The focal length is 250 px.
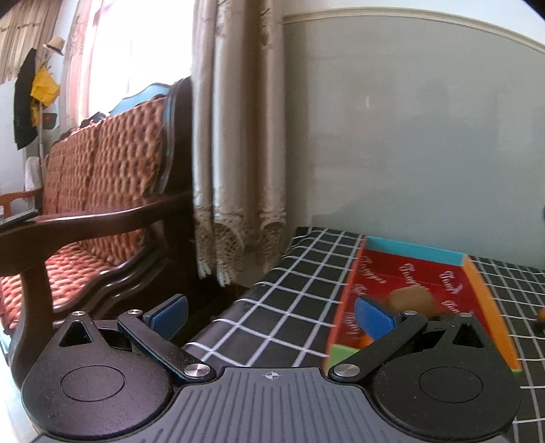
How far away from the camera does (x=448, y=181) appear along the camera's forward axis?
422 mm

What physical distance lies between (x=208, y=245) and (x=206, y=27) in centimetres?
50.0

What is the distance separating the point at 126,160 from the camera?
2.069ft

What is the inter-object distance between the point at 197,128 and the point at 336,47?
1.190 ft

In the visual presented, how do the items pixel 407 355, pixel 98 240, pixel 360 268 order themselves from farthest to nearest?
pixel 98 240 > pixel 360 268 > pixel 407 355

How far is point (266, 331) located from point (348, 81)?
1.673ft

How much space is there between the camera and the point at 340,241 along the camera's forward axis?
47.7 cm

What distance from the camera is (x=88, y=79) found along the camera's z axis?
1.083 m

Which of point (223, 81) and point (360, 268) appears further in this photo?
point (223, 81)

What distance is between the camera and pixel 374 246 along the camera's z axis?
347 millimetres

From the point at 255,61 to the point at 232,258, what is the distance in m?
0.445

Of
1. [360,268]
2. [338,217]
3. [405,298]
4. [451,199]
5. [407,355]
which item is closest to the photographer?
[407,355]

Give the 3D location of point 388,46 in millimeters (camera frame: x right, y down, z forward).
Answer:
(247, -404, 390)

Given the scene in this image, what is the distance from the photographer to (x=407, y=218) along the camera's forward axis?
48.7 cm

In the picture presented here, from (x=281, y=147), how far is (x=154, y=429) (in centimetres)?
54.6

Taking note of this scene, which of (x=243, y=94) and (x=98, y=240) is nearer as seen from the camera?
(x=243, y=94)

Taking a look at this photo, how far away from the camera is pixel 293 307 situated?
0.285 m

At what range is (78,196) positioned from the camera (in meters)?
0.828

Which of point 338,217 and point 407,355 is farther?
point 338,217

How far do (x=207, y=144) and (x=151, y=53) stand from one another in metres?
0.796

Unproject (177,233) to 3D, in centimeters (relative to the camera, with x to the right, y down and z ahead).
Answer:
(-23.2, -0.6, 59.2)

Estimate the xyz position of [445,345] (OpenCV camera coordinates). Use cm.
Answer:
(5.6, 3.6, 6.3)

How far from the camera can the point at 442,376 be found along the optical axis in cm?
4.9
